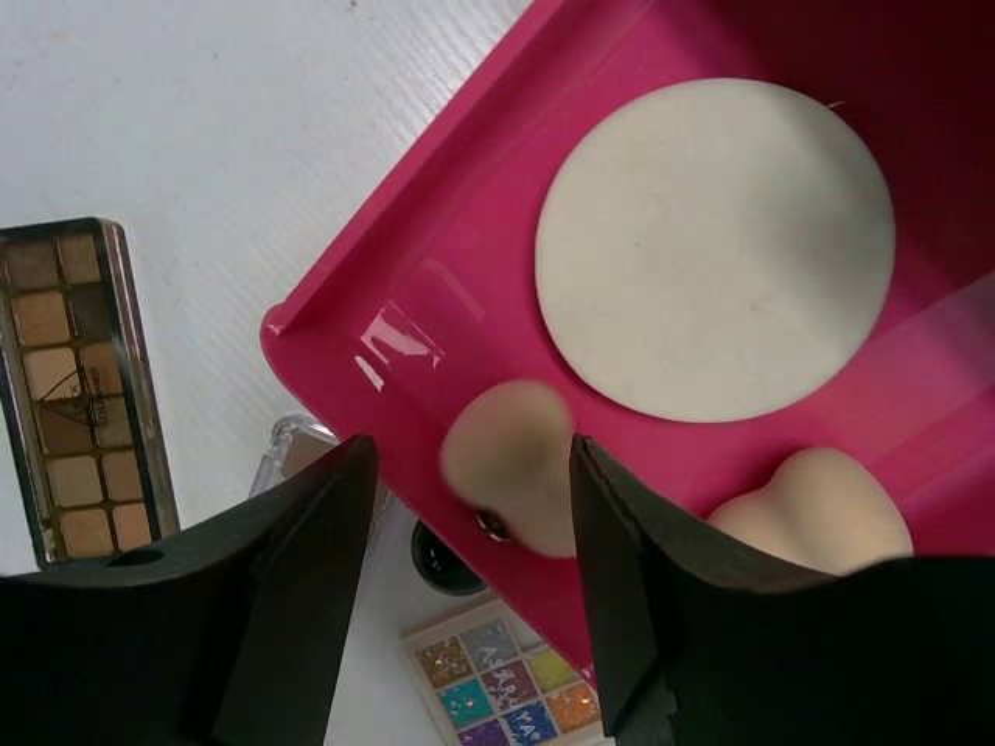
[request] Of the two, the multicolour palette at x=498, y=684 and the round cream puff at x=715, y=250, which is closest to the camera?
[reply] The round cream puff, it seems.
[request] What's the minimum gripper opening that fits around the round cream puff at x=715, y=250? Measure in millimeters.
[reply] 85 mm
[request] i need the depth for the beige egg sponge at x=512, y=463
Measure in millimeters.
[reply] It's about 161 mm away.
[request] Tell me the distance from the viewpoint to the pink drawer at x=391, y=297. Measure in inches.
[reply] It's about 7.3 in away.
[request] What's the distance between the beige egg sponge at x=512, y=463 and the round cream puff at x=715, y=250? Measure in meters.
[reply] Roughly 0.075 m in a straight line.
